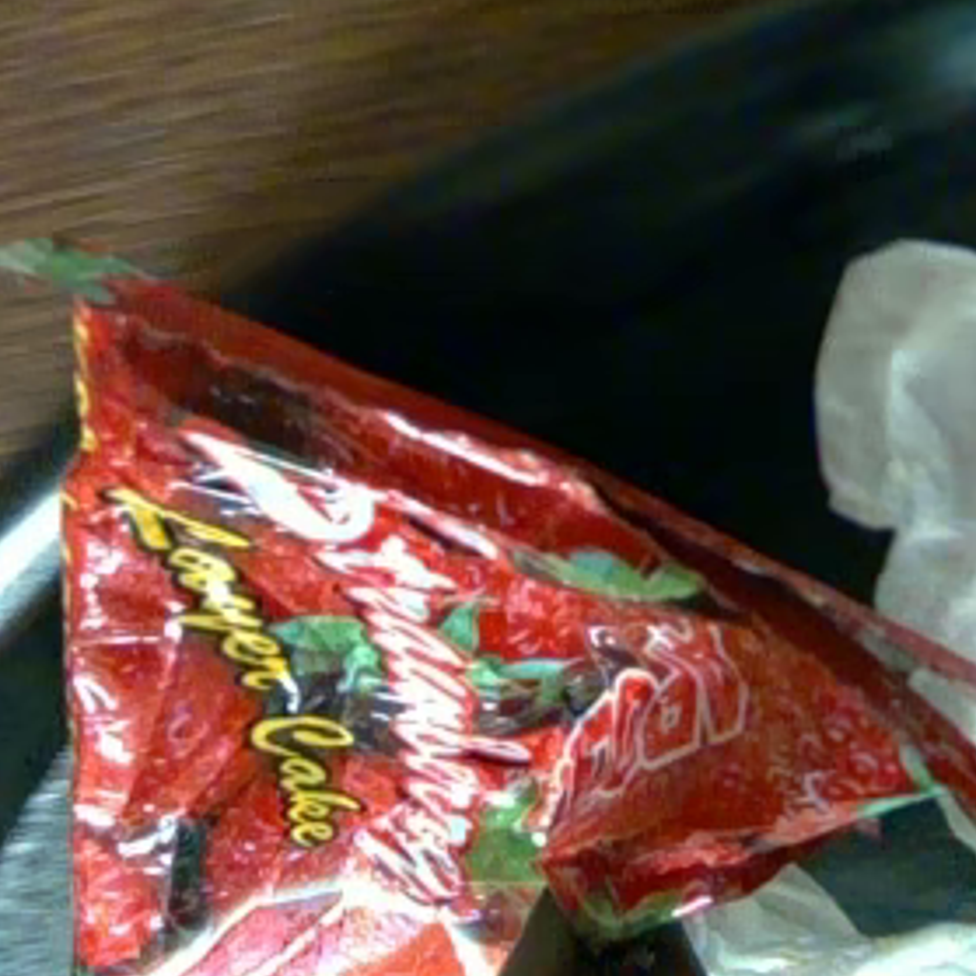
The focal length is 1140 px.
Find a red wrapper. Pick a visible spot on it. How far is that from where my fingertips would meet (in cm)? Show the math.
Where the fingertips would meet: pixel (606, 936), depth ~ 9.5 cm
Red wrapper: pixel (453, 690), depth ~ 8.2 cm
Forward = object depth - fingertip depth = 8.2 - 9.5 = -1.3 cm
Right of the fingertips ~ -1.1 cm
Down from the fingertips ~ -2.2 cm
Total distance = sqrt(forward**2 + right**2 + down**2) = sqrt((-1.3)**2 + (-1.1)**2 + (-2.2)**2) = 2.8 cm
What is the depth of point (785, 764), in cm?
8.1
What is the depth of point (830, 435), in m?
0.089
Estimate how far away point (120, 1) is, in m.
0.092
